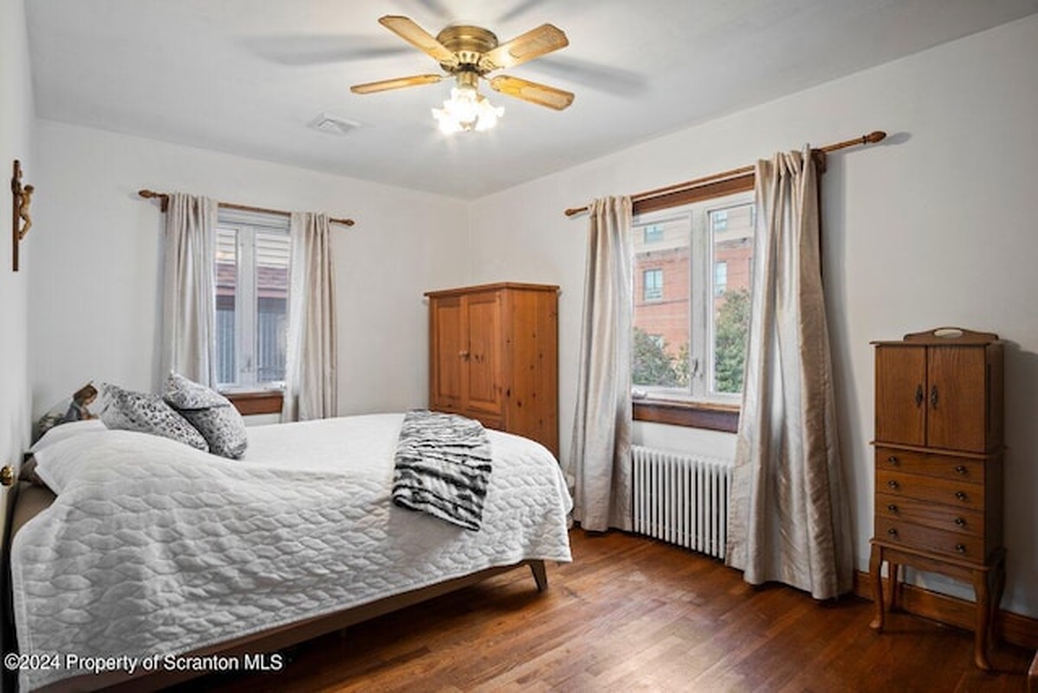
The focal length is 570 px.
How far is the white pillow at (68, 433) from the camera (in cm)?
240.2
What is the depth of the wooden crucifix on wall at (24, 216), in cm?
187.9
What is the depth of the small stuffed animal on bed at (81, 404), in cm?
294.0
